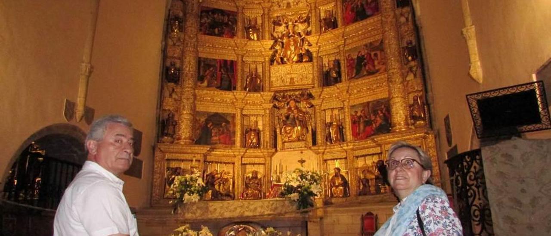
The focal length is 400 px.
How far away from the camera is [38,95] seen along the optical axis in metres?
7.27

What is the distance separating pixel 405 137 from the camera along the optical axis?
35.8ft

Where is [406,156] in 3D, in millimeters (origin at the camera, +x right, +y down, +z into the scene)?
(746, 218, 2268)

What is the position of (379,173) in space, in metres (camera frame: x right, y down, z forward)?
(2.99, 1.60, 11.38)

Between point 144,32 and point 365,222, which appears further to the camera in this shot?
point 144,32

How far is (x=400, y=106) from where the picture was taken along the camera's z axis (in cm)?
1149

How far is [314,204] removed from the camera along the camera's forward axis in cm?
855

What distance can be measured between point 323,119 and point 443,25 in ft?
17.0

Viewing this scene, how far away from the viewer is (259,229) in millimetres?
7160

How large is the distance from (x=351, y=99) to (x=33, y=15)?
29.4 ft

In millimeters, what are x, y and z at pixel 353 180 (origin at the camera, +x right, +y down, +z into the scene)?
(2367, 1895, 12094)

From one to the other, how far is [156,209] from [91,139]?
381 inches

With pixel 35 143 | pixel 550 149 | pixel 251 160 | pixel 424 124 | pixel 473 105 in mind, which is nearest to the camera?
pixel 550 149

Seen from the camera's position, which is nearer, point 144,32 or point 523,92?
point 523,92

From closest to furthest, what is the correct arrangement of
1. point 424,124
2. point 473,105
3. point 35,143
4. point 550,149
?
point 550,149, point 473,105, point 35,143, point 424,124

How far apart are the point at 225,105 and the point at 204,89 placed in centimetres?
89

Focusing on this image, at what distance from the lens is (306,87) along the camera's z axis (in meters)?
13.7

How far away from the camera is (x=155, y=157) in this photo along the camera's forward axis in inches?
475

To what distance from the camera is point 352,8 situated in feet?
44.3

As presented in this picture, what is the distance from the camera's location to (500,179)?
13.8 feet

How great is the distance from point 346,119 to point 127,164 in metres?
11.2

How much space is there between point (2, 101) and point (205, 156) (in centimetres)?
686

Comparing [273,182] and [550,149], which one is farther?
[273,182]
